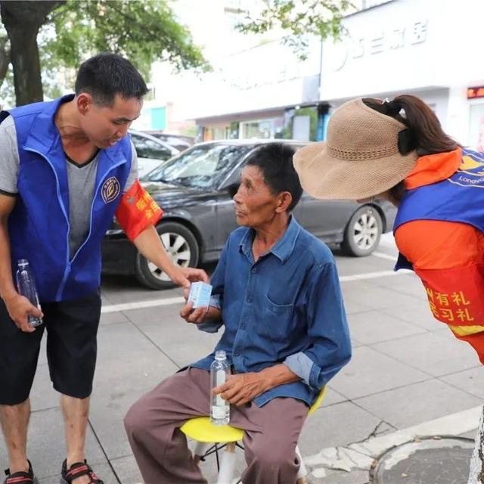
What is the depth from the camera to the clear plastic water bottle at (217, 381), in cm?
204.7
